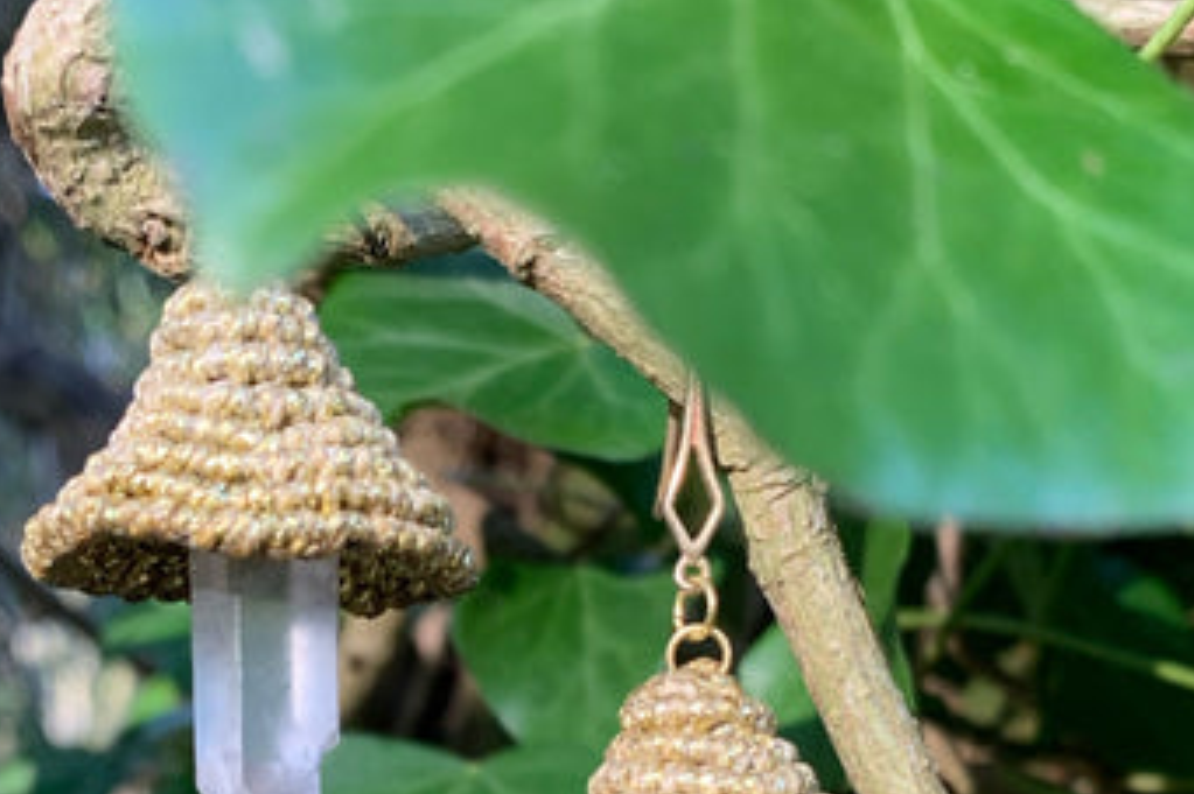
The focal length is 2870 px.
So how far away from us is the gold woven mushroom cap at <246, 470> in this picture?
Approx. 16.0 centimetres
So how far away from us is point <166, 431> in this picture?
Approx. 16.2 centimetres
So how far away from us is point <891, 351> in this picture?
Approx. 11.4 centimetres
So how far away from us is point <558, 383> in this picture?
Approx. 24.3 centimetres
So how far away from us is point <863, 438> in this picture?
Approx. 11.2 centimetres
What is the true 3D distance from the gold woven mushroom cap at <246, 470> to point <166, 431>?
Approx. 0.5 centimetres
